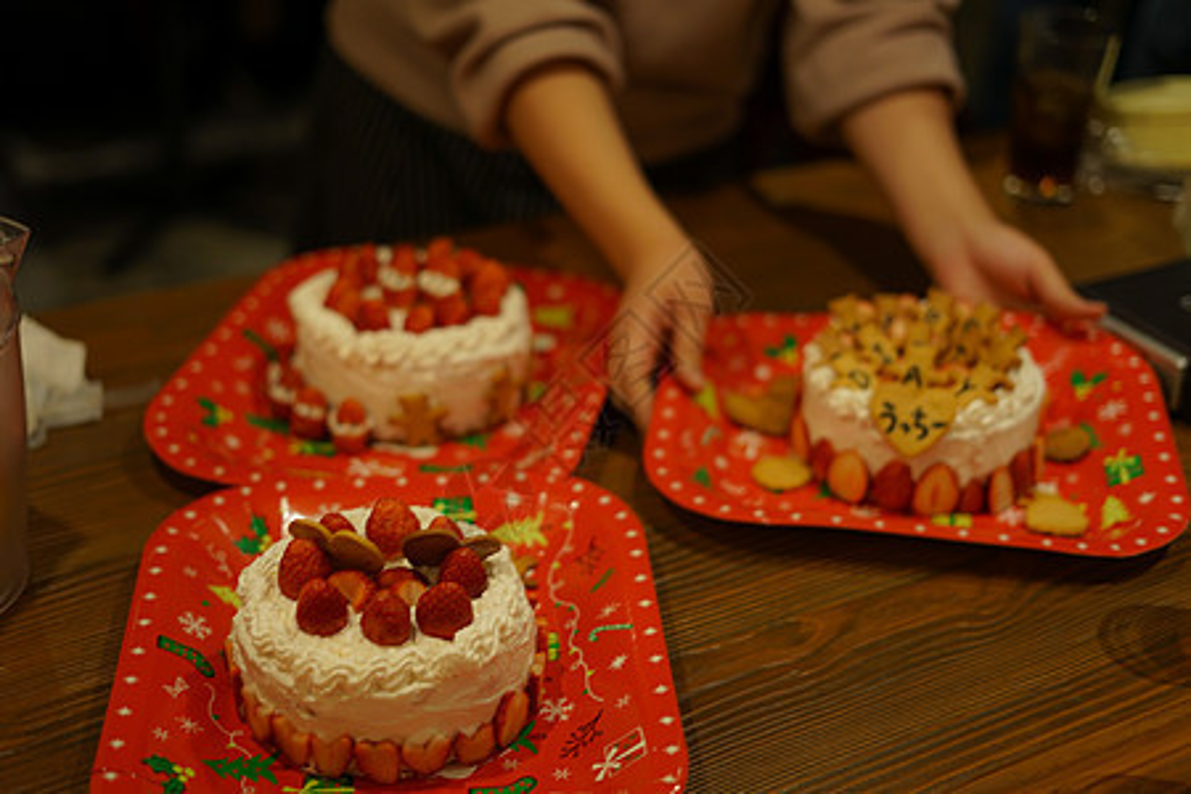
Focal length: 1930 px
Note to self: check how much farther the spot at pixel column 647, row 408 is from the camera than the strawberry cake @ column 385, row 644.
262 mm

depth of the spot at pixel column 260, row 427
1181 mm

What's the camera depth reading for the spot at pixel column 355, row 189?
1538 mm

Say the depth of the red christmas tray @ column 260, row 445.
1161 mm

